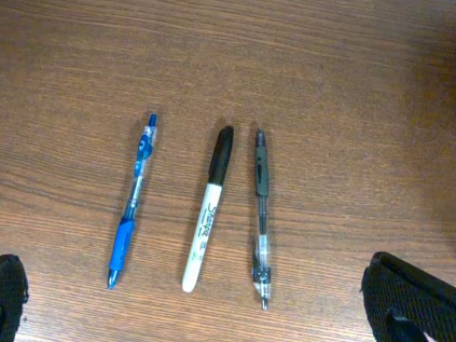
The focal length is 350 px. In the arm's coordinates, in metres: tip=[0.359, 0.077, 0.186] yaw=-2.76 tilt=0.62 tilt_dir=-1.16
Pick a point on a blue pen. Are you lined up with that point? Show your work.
Blue pen: at (121, 244)
Where the gripper would land if lowered straight down: (201, 230)
Error right in the image: about -0.064 m
Error up in the image: about -0.012 m
Image right, in the arm's axes = (cos(yaw), sin(yaw)) = (cos(-2.76), sin(-2.76)) = (-0.928, -0.372)
Image up, in the arm's axes = (-sin(yaw), cos(yaw)) = (0.372, -0.928)
Move = error right * image right + error up * image up = -0.064 * (-0.928, -0.372) + (-0.012) * (0.372, -0.928) = (0.055, 0.035) m
Target = tip + move = (0.359, 0.077) + (0.055, 0.035) = (0.414, 0.112) m
Distance to move = sqrt(0.055^2 + 0.035^2) = 0.065 m
Lined up (within 0.02 m)? 0.065 >= 0.02, so no
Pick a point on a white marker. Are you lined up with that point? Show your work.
White marker: at (224, 142)
Where the gripper would land if lowered straight down: (201, 230)
Error right in the image: about 0.018 m
Error up in the image: about 0.071 m
Image right, in the arm's axes = (cos(yaw), sin(yaw)) = (cos(-2.76), sin(-2.76)) = (-0.928, -0.372)
Image up, in the arm's axes = (-sin(yaw), cos(yaw)) = (0.372, -0.928)
Move = error right * image right + error up * image up = 0.018 * (-0.928, -0.372) + 0.071 * (0.372, -0.928) = (0.010, -0.073) m
Target = tip + move = (0.359, 0.077) + (0.010, -0.073) = (0.369, 0.004) m
Distance to move = sqrt(0.010^2 + (-0.073)^2) = 0.074 m
Lined up (within 0.02 m)? 0.074 >= 0.02, so no
